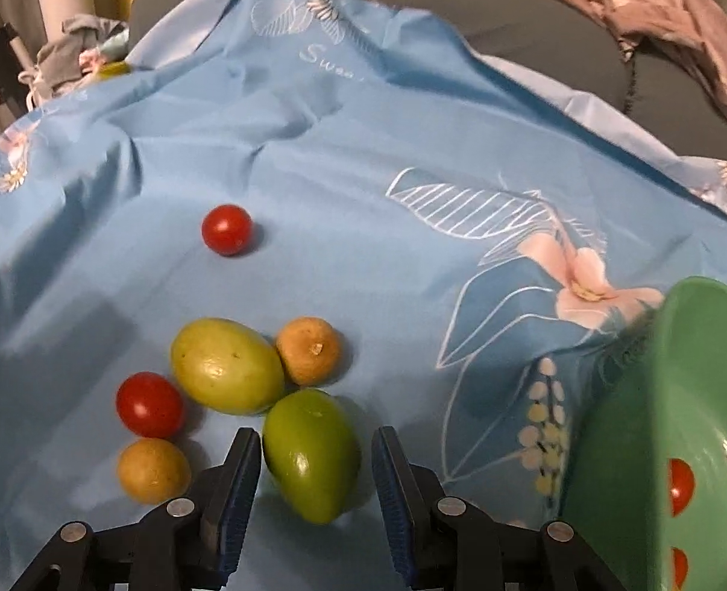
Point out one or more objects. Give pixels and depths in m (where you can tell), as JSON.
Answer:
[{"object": "glossy green plastic bowl", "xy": [624, 471], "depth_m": 0.077}, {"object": "tilted green bowl", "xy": [642, 508]}, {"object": "smooth green egg-shaped fruit", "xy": [314, 462], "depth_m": 0.098}, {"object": "pale blue flowered cloth", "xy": [383, 128], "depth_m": 0.292}]

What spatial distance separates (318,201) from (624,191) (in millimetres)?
320

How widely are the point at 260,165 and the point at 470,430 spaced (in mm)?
181

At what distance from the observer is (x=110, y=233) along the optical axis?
0.632 ft

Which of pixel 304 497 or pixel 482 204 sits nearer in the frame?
pixel 304 497

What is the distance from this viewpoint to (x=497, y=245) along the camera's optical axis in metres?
0.190

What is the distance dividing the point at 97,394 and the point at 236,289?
8.4 cm

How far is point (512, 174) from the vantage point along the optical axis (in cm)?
27.6

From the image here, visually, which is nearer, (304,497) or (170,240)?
(304,497)

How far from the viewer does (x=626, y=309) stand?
152 mm

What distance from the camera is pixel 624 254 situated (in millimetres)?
230

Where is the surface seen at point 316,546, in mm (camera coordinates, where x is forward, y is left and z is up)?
(106, 14, -85)

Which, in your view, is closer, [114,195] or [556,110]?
[114,195]

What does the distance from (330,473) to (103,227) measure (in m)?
0.211

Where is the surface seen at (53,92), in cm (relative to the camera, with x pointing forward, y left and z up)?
(39.8, 50.7, 37.9)

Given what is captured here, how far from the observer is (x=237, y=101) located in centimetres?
25.9

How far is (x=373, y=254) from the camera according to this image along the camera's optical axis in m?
0.195

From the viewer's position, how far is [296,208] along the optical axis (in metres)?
0.206
